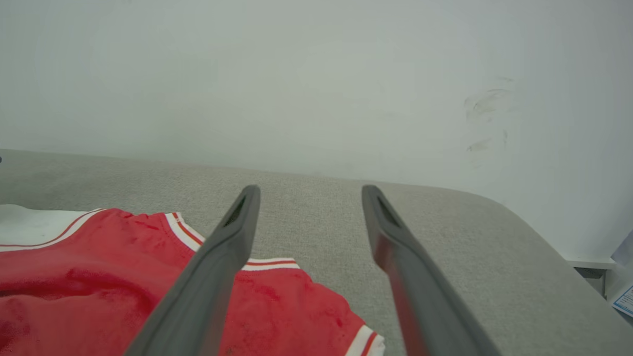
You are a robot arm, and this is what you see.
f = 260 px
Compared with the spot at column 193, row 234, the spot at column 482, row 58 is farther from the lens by 242 mm.
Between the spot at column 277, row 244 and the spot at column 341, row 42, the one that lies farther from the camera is the spot at column 341, row 42.
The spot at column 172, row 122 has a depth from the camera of 574 mm.
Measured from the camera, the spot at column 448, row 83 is 519 mm away.
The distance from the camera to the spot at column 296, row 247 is 260 mm.
